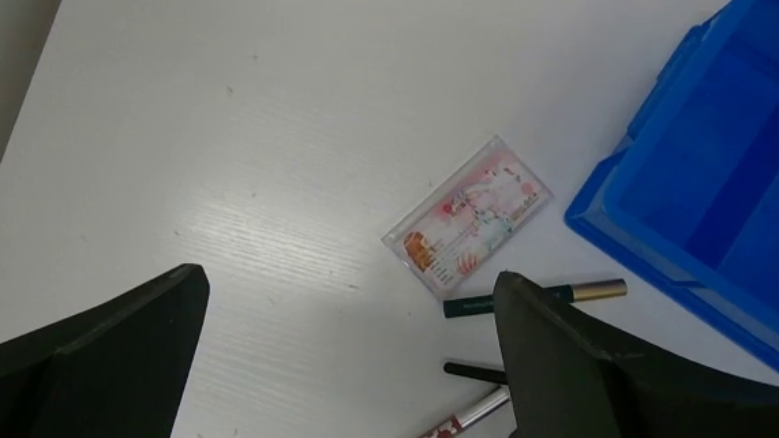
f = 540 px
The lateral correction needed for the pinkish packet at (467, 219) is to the right.
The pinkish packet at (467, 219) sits 15.3 inches from the camera.
